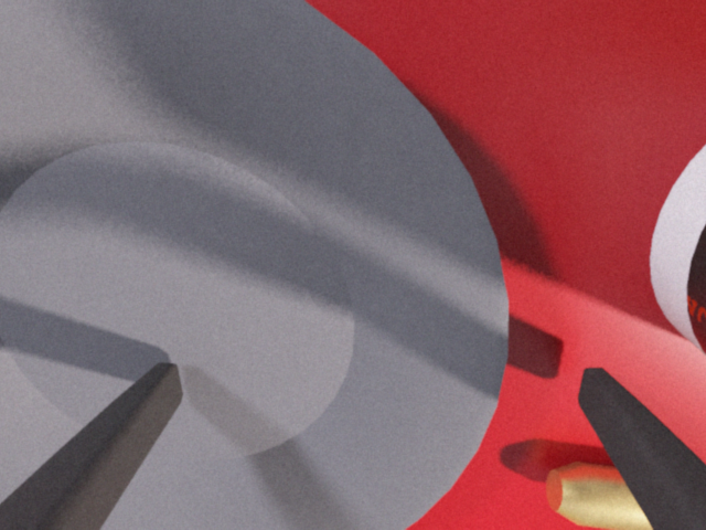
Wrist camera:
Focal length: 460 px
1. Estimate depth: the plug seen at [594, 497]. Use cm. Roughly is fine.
12 cm
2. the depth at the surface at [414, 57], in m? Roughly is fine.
0.09 m
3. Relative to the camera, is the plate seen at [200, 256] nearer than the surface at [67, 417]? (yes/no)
yes
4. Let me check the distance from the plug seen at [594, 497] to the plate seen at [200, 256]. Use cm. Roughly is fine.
12 cm
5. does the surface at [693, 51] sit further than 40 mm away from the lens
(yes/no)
yes
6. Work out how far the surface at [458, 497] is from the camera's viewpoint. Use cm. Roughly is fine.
14 cm
